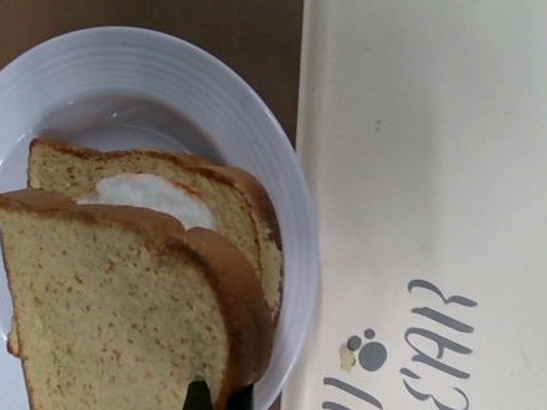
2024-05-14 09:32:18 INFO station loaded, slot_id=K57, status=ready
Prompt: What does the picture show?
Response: A white plate with two slices of bread and a white filling partly visible between them sits beside a cream-coloured tray or board with grey lettering and a paw print.

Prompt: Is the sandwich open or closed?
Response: Partly closed, top slice off-centre

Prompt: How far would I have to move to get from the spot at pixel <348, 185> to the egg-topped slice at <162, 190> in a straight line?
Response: 87 millimetres

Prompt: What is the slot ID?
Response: The slot ID is K57.

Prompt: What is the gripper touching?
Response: It seems to be at the top bread slice

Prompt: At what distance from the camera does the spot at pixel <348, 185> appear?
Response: 243 millimetres

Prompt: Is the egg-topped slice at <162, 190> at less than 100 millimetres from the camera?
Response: no

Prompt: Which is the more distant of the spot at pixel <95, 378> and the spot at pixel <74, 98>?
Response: the spot at pixel <74, 98>

